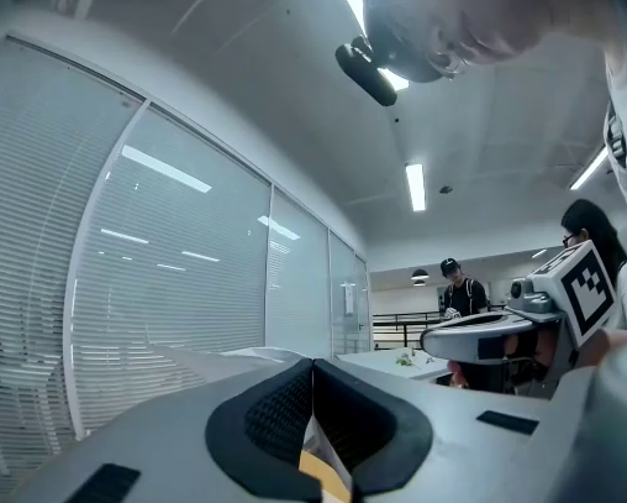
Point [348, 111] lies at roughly 2.1 metres from the camera.
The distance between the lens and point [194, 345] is 0.8 metres.
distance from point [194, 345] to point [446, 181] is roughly 4.3 metres
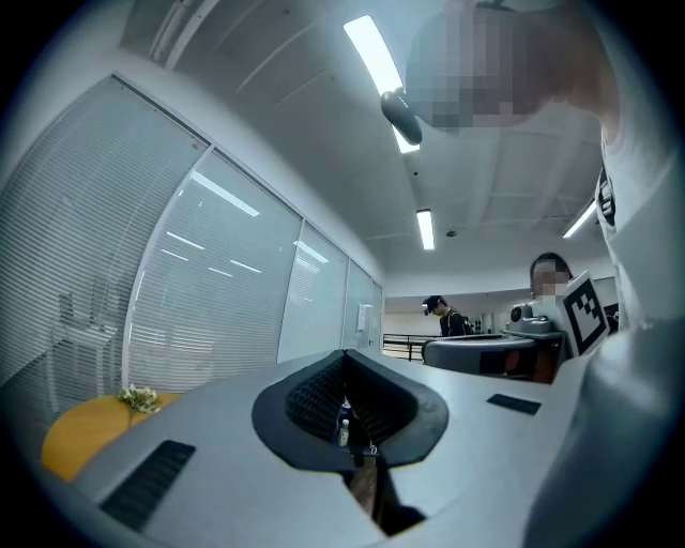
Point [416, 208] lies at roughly 3.0 metres from the camera.
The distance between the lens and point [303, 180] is 1.7 metres.
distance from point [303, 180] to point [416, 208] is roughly 2.4 metres
